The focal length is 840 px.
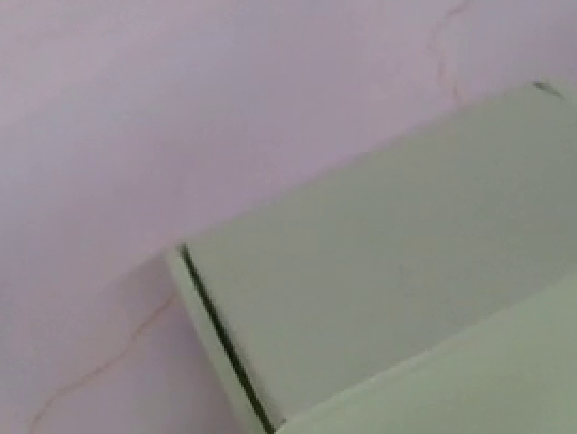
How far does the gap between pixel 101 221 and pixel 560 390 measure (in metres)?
0.215

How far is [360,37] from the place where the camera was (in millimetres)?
398

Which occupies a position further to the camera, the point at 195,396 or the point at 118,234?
the point at 118,234

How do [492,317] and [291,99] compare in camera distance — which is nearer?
[492,317]

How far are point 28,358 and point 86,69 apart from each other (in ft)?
0.514

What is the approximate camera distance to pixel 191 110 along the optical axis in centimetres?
38.3

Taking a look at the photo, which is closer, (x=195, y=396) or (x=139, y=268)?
(x=195, y=396)

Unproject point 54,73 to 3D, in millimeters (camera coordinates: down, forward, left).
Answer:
(-69, 412, 113)

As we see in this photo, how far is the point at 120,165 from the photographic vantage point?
36.9cm

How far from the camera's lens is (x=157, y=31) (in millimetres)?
420

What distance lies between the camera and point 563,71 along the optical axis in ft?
1.200

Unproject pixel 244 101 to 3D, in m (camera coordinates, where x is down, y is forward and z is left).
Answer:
(-0.052, 0.382, 0.020)

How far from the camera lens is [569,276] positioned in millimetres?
215

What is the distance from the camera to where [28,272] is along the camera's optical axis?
13.39 inches

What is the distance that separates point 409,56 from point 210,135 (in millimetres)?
97

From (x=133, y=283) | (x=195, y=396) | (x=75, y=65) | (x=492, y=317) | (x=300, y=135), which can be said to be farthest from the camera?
(x=75, y=65)

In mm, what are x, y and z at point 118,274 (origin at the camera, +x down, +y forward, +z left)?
(23, 333, 67)

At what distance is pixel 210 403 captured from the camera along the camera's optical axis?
0.961 ft

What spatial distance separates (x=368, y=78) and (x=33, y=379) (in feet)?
0.630

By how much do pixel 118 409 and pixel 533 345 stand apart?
15.7 cm

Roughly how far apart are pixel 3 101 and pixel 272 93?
13.1 cm

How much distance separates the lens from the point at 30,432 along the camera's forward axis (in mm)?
296

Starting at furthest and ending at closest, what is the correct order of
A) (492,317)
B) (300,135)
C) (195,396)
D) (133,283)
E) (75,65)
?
(75,65), (300,135), (133,283), (195,396), (492,317)
